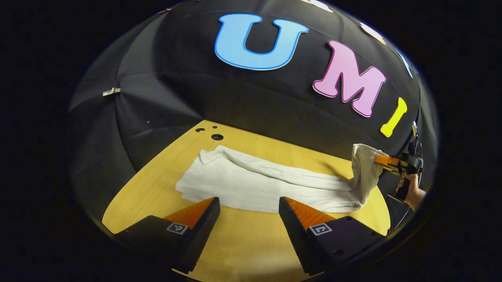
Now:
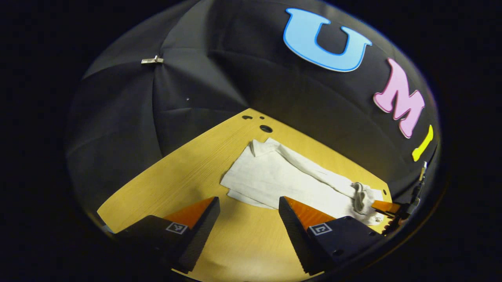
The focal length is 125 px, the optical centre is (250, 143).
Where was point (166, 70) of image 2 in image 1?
[124, 98]
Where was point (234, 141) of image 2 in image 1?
[186, 154]
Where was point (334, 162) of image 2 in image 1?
[290, 155]
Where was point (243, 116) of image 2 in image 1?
[196, 129]
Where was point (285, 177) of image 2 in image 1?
[231, 178]
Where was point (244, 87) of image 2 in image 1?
[193, 102]
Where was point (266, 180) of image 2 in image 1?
[212, 183]
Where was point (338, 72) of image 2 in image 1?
[269, 71]
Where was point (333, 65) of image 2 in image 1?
[262, 65]
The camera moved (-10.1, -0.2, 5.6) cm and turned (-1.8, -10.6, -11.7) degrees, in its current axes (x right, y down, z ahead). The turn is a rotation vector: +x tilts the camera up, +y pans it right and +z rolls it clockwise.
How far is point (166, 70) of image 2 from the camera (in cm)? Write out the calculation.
In image 1: (124, 98)
Lens distortion: too large to triangulate
Estimated depth ≈ 36.7 cm
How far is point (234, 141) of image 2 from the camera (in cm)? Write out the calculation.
In image 1: (186, 154)
Lens distortion: too large to triangulate
Estimated depth ≈ 37.0 cm
